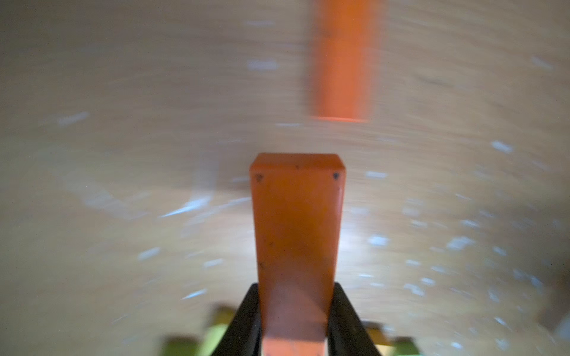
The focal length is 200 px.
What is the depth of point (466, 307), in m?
0.196
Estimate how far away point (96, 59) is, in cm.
11.3
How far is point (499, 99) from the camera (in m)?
0.147
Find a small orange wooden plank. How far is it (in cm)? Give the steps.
Pixel: (309, 219)
Endpoints: (256, 254), (337, 254)
Apparent size = 337 - 256 = 81 px
Real size: about 2.7 cm
Distance = focal length * real size / apparent size = 200 * 2.7 / 81 = 6.7 cm
